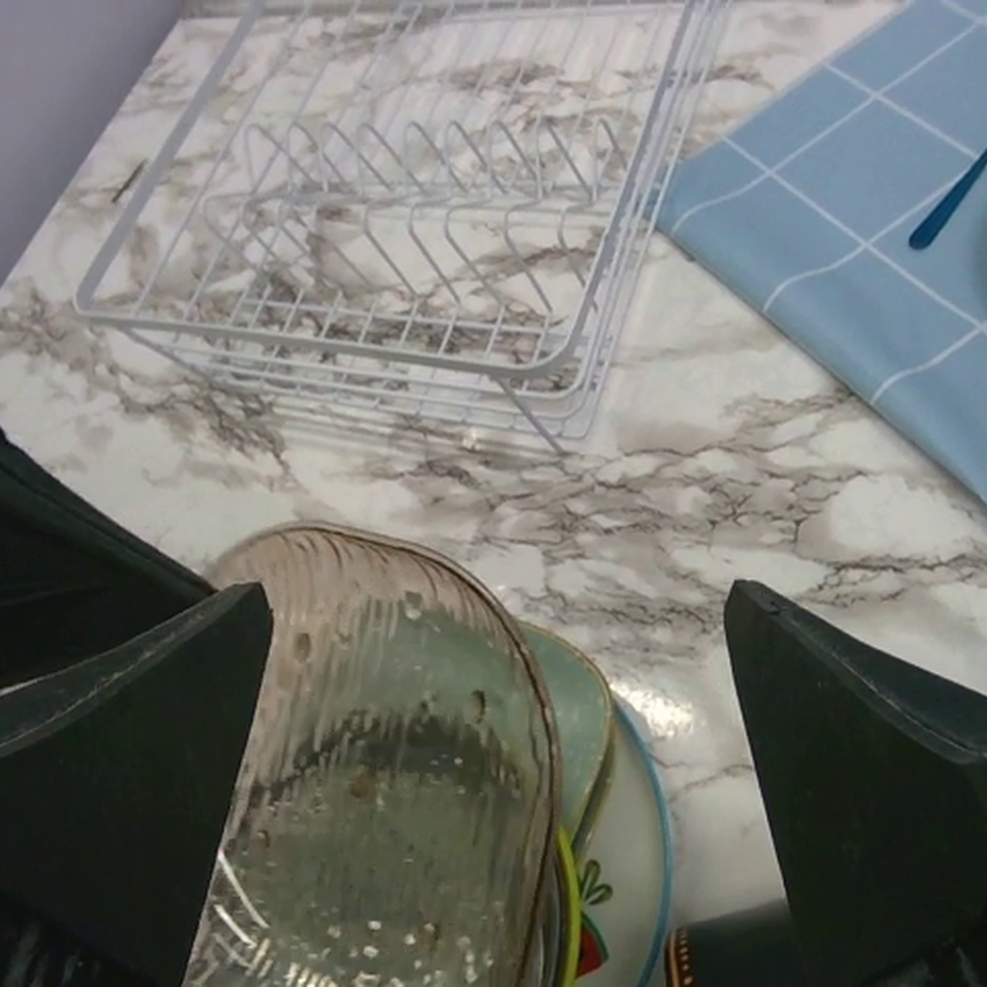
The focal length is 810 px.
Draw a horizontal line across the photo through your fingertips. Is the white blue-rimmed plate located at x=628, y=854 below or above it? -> below
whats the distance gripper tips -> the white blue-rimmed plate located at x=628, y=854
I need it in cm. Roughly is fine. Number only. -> 24
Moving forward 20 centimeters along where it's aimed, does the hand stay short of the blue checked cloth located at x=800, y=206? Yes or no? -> yes
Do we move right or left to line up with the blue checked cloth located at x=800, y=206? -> right
